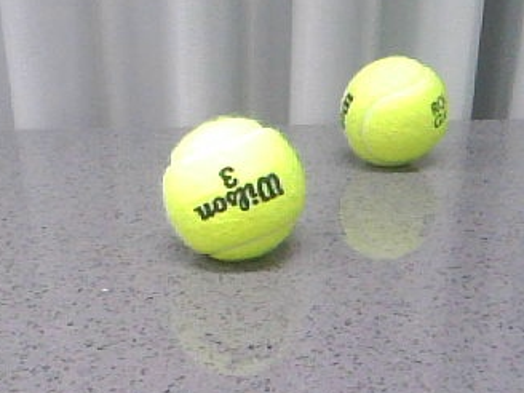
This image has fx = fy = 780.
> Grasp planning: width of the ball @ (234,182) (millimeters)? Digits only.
66
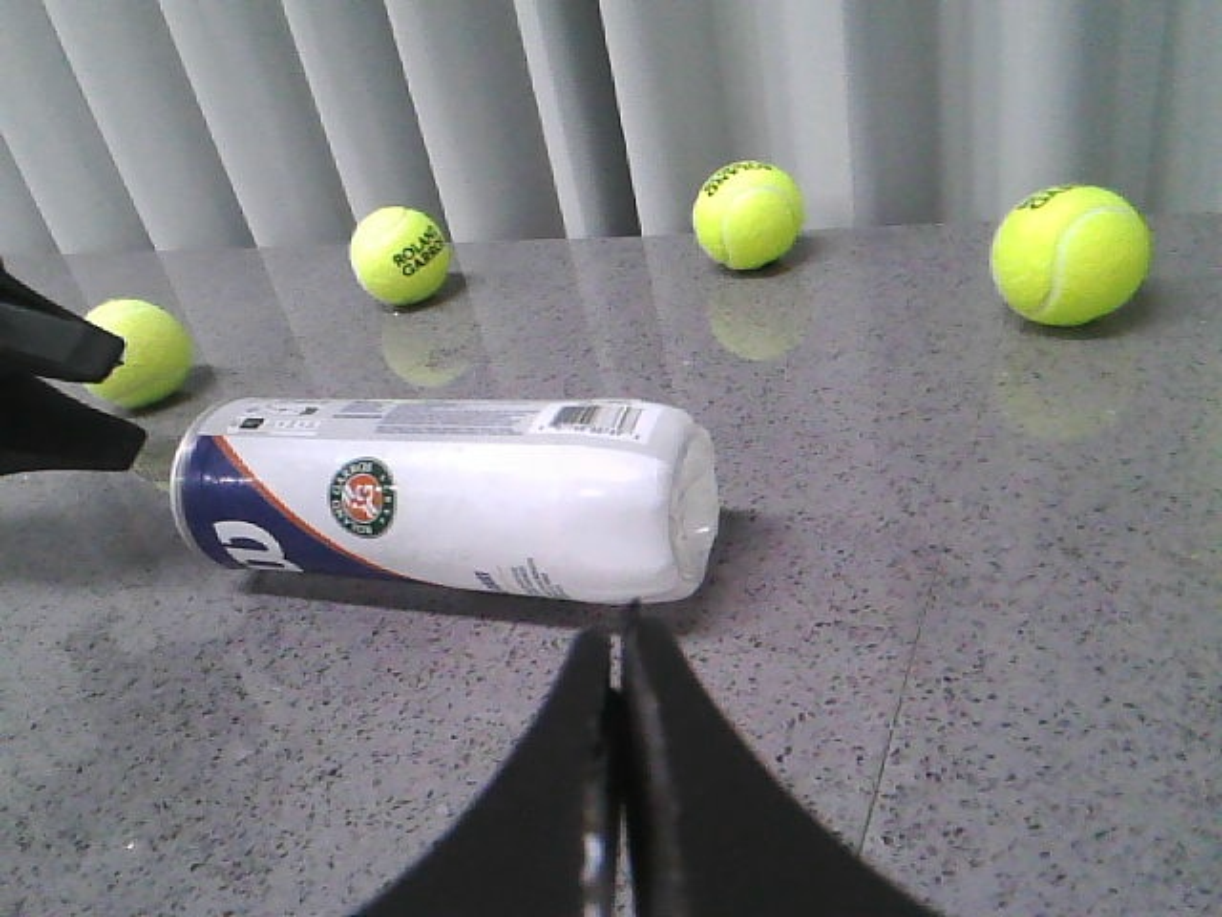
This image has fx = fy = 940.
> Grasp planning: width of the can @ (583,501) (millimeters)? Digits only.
70
